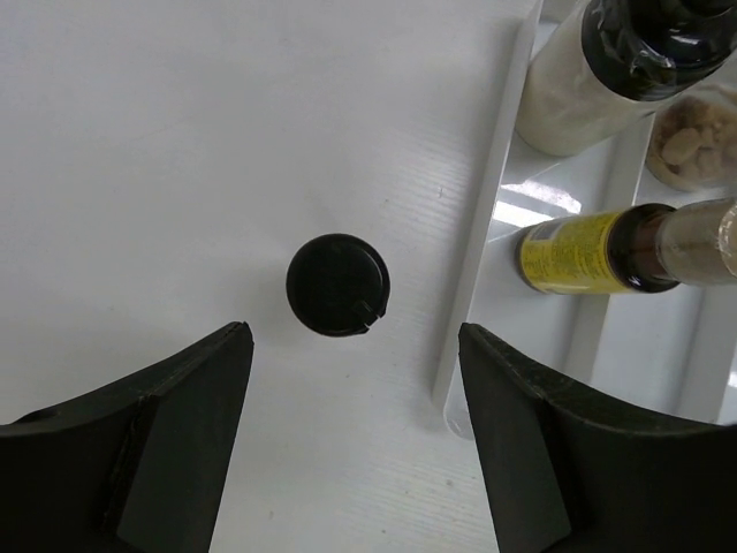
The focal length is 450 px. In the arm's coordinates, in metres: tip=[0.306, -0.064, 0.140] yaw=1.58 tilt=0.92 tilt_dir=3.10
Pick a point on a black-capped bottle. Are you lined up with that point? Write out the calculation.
Black-capped bottle: at (337, 285)
Spot straight below the gripper: (352, 326)
Gap right in the picture ≈ -0.006 m
Gap up in the picture ≈ 0.017 m
Picture right, in the arm's axes = (cos(yaw), sin(yaw)) = (cos(1.58), sin(1.58)) = (-0.009, 1.000)
Picture up, in the arm's axes = (-sin(yaw), cos(yaw)) = (-1.000, -0.009)
Move = gap right · picture right + gap up · picture up = -0.006 · (-0.009, 1.000) + 0.017 · (-1.000, -0.009) = (-0.017, -0.006) m
New position = tip + move = (0.306, -0.064) + (-0.017, -0.006) = (0.289, -0.070) m
Length of the move = √((-0.017)² + (-0.006)²) = 0.018 m
Lined up (within 0.02 m)? 0.018 < 0.02, so yes
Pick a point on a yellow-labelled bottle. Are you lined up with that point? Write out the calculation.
Yellow-labelled bottle: at (576, 254)
Spot straight below the gripper: (352, 326)
Gap right in the picture ≈ 0.102 m
Gap up in the picture ≈ 0.030 m
Picture right, in the arm's axes = (cos(yaw), sin(yaw)) = (cos(1.58), sin(1.58)) = (-0.009, 1.000)
Picture up, in the arm's axes = (-sin(yaw), cos(yaw)) = (-1.000, -0.009)
Move = gap right · picture right + gap up · picture up = 0.102 · (-0.009, 1.000) + 0.030 · (-1.000, -0.009) = (-0.031, 0.102) m
New position = tip + move = (0.306, -0.064) + (-0.031, 0.102) = (0.275, 0.038) m
Length of the move = √((-0.031)² + 0.102²) = 0.107 m
Lined up (within 0.02 m)? 0.107 ≥ 0.02, so no
